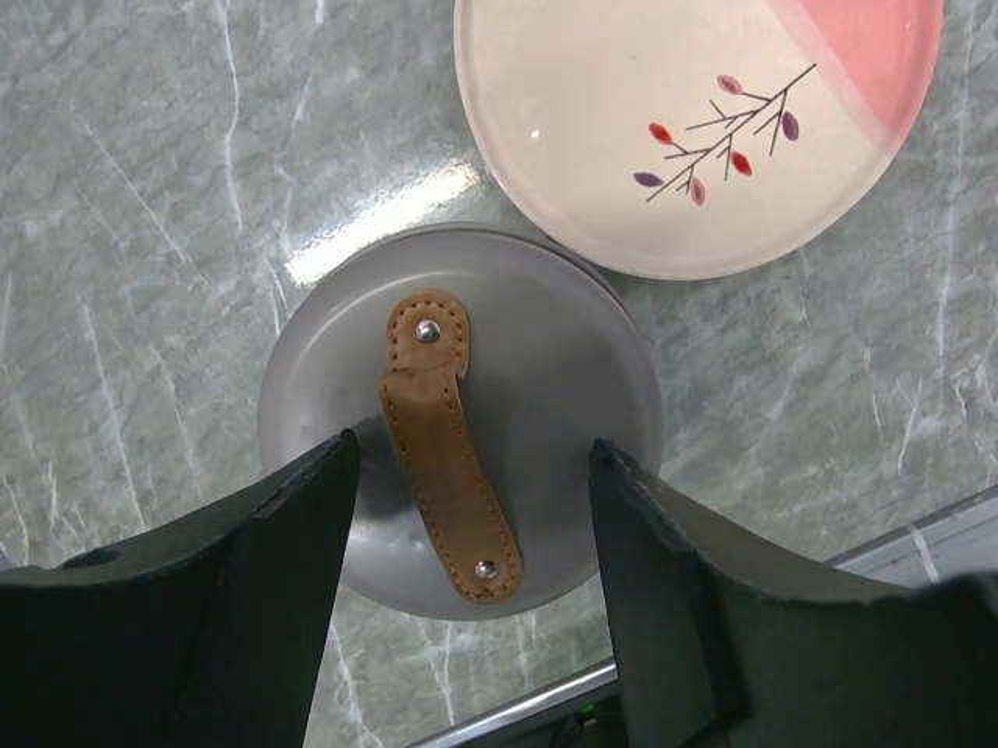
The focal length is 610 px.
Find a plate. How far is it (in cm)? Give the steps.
Location: (677, 139)
Opposite edges: (476, 139), (903, 139)
Apparent span = 903 − 476 = 427 px
True span ≈ 19.2 cm
Depth = focal length × true span / apparent span = 610 × 19.2 / 427 = 27.4 cm
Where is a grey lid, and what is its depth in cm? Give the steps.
Location: (559, 373)
Opposite edges: (354, 259), (579, 583)
Apparent span = √((579 − 354)² + (583 − 259)²) = 394 px
True span ≈ 10.3 cm
Depth = focal length × true span / apparent span = 610 × 10.3 / 394 = 15.9 cm
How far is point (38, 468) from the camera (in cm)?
33.5
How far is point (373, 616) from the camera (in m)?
0.350
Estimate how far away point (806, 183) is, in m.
0.281
